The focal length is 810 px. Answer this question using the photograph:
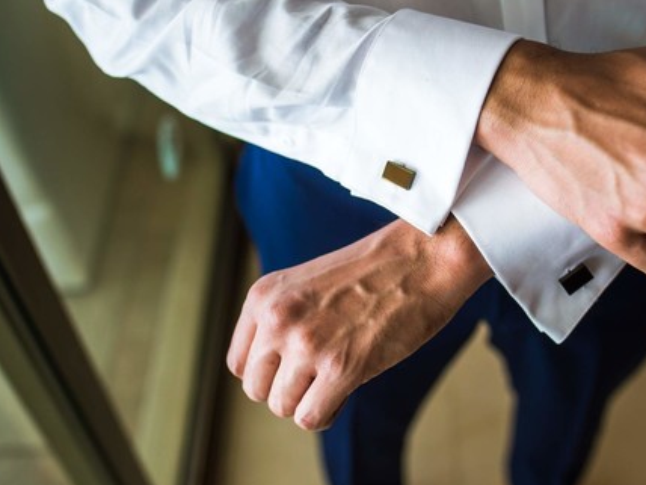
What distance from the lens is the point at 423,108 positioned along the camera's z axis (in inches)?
19.4

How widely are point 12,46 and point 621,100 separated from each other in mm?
835

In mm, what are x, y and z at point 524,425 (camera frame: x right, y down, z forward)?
(247, 224, 981)

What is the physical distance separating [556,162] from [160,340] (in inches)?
39.3

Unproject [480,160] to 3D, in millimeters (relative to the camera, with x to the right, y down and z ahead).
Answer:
(103, -53, 524)

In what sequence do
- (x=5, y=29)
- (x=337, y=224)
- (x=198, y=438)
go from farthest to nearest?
(x=198, y=438) → (x=5, y=29) → (x=337, y=224)

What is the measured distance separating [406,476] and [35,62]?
80 centimetres

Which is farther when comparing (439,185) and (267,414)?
(267,414)

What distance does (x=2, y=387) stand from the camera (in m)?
0.83

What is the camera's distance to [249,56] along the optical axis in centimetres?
51

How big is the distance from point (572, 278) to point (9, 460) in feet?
2.14

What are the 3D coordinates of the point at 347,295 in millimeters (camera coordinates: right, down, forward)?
(16, 34, 525)

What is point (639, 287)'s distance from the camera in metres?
0.73

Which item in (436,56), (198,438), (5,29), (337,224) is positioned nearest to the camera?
(436,56)

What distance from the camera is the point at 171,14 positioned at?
52 cm

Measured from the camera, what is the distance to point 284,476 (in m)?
1.25

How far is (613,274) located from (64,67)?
3.06 ft

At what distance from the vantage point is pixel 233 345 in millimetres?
545

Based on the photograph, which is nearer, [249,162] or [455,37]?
[455,37]

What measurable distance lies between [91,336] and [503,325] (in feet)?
2.35

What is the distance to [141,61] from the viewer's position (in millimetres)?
542

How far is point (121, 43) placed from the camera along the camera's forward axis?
1.77ft
